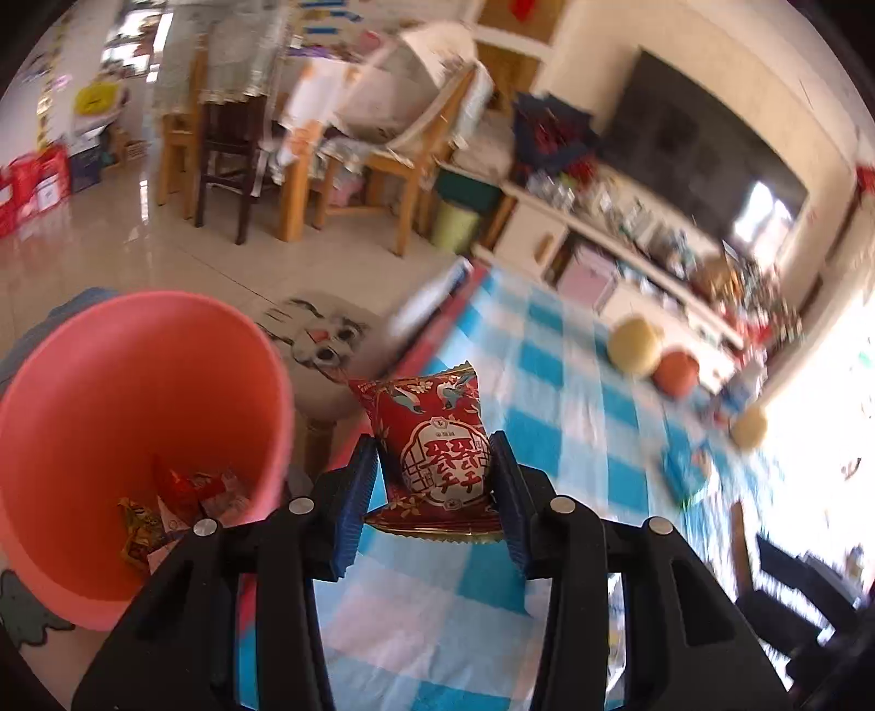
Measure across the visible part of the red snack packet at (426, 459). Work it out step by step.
Actual size ≈ 3.7 cm
Edges: (382, 466), (489, 450)
Size in the image = sqrt((489 - 382)^2 + (466 - 450)^2) = 108 px
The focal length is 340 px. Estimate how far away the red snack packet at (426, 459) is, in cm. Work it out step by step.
Distance = focal length * actual size / size in the image = 340 * 3.7 / 108 = 11.6 cm
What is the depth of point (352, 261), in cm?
129.1
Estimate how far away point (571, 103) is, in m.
1.180
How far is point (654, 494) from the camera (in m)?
0.258
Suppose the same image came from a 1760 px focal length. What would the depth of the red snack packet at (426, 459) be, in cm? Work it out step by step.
Distance = focal length * actual size / size in the image = 1760 * 3.7 / 108 = 60.3 cm
